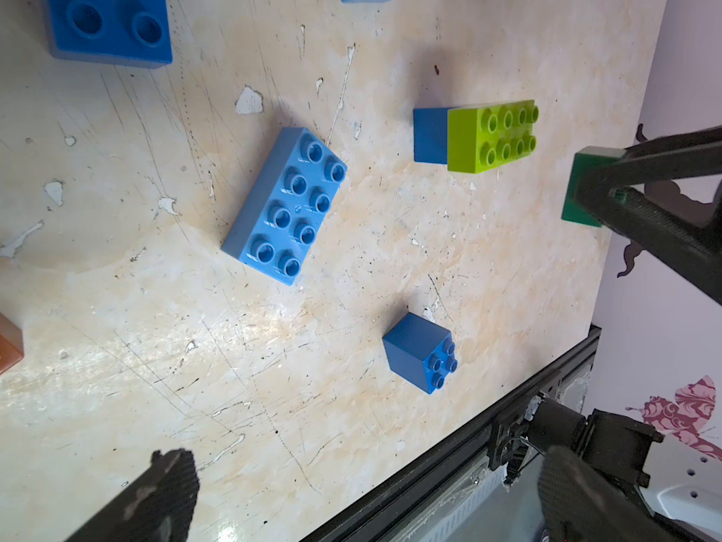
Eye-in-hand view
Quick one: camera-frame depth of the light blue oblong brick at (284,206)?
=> 16.8 cm
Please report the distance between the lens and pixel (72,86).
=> 12.3 cm
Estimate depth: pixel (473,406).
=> 40.7 cm
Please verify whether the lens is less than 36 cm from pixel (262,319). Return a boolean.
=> True
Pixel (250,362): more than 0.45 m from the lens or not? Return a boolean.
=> False
